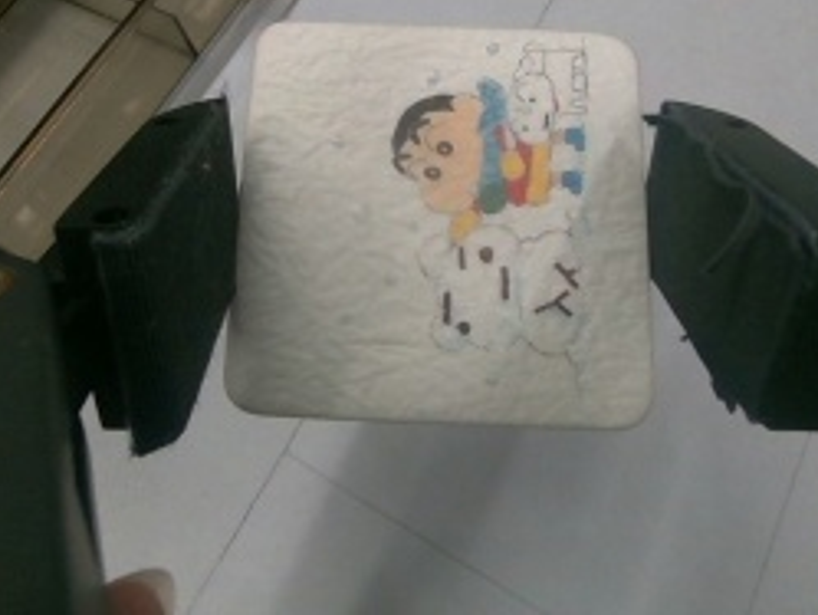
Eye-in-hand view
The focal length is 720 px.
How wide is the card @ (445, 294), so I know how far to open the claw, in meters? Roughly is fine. I'd put it at 0.06 m.
